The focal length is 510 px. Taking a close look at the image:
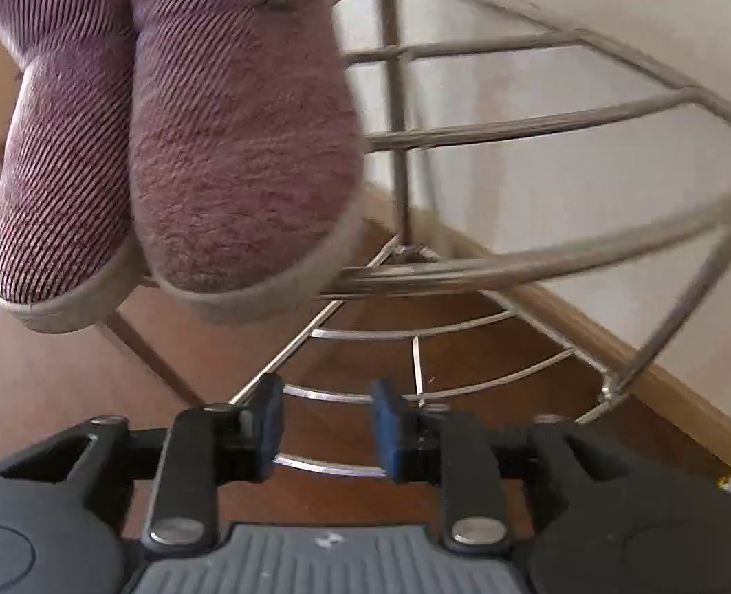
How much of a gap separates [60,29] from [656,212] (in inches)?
18.24

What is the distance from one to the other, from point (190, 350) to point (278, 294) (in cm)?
56.5

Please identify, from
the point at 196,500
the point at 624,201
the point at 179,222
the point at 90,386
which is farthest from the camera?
the point at 90,386

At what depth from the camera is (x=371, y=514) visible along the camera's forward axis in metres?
0.564

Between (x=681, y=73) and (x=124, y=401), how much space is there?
2.434 ft

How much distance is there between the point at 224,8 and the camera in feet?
0.602

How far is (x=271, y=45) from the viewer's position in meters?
0.194

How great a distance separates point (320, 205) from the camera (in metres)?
0.190

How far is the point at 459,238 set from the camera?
2.194 ft

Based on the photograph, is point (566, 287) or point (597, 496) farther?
point (566, 287)

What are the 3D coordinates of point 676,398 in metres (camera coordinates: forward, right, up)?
(0.538, 0.378, -0.129)

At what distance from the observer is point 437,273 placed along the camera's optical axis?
20.8cm

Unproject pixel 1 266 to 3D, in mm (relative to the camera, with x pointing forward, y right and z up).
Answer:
(175, -151, 10)

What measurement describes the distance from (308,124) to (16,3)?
14.5 centimetres

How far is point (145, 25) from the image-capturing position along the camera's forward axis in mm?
185

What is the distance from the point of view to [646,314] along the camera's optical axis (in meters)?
0.507

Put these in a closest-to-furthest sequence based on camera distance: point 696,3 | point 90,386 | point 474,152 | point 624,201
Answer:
point 696,3 → point 624,201 → point 474,152 → point 90,386

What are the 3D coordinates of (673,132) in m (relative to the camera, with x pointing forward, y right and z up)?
(0.341, 0.247, 0.124)

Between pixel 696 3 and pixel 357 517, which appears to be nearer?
pixel 696 3

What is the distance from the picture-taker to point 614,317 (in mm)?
552

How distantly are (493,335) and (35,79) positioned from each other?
0.593 metres

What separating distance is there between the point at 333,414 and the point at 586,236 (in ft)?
1.191

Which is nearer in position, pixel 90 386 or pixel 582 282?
pixel 582 282
